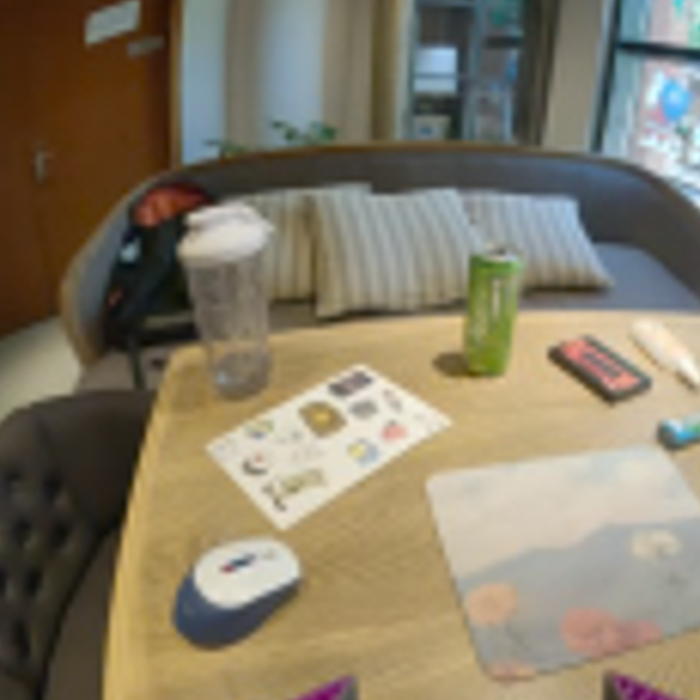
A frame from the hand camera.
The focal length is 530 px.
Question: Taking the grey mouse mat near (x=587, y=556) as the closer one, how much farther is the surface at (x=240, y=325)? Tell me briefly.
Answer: Close to 7.6 in.

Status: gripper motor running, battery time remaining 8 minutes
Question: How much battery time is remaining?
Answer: There are 8 minutes of battery time remaining.

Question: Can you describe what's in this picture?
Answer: A wooden table holds several small items, including a drink can and a computer mouse, with a cushioned sofa behind it.

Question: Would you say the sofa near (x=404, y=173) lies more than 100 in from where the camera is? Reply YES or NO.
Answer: NO

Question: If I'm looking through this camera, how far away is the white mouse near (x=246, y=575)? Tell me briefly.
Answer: About 14.6 in from the camera.

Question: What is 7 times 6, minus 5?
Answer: It's 37.

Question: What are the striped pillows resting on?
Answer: The grey sofa.

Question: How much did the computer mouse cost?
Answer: Can't tell from the photo.

